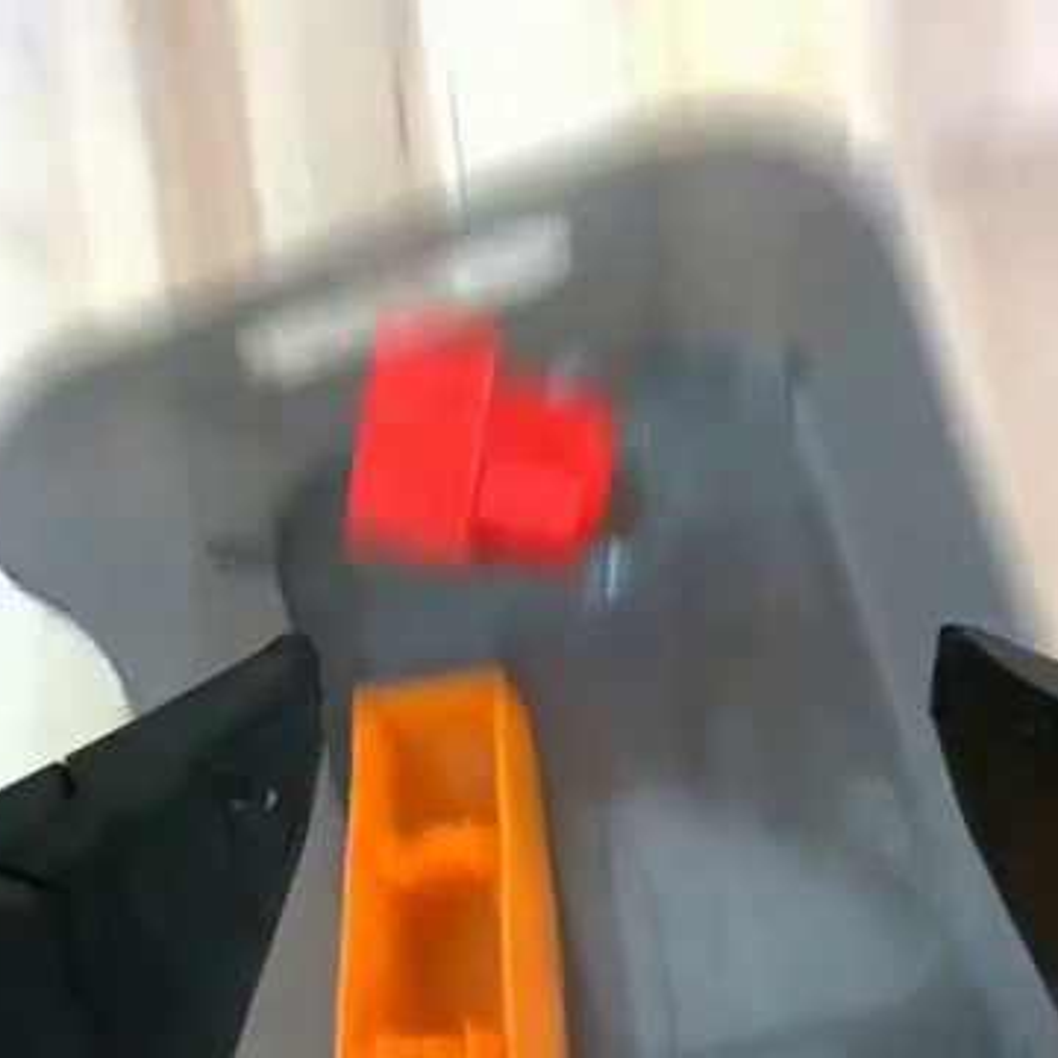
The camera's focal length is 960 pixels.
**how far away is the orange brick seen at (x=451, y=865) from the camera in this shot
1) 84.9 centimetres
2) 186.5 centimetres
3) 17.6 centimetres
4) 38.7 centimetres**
3

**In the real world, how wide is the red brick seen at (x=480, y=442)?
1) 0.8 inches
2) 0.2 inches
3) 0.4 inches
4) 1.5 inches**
4

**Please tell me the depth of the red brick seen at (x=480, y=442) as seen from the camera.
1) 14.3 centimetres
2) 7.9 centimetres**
1

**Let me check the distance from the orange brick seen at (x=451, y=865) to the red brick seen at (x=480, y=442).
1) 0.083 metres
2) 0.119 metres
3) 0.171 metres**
1

